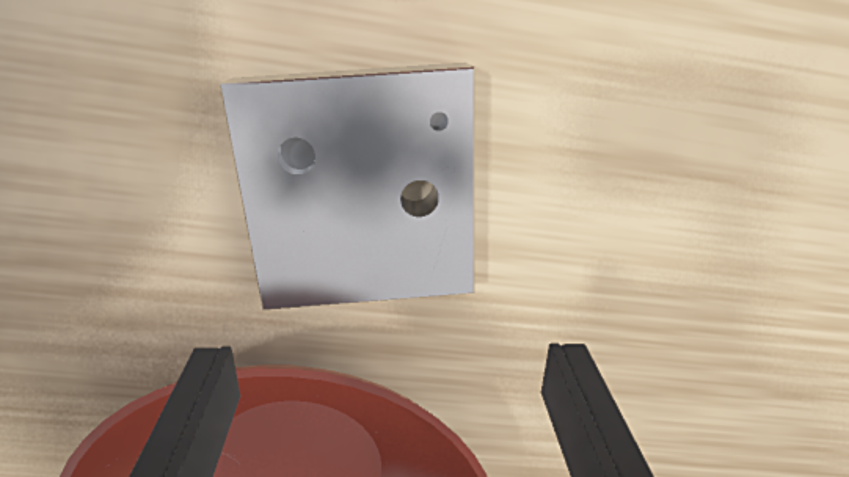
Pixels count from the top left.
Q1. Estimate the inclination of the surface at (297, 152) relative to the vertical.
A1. about 90°

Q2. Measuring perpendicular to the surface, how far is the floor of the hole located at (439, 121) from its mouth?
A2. about 0.7 centimetres

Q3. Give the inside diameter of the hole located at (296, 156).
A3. about 1.0 centimetres

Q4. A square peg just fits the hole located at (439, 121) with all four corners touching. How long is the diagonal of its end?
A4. about 0.5 centimetres

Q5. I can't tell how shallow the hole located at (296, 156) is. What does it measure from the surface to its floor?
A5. about 0.6 centimetres

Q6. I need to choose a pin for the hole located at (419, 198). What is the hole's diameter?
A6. about 1.1 centimetres

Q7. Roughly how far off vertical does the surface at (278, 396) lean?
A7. about 56°

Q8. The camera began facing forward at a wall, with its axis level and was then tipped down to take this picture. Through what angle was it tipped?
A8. about 67°

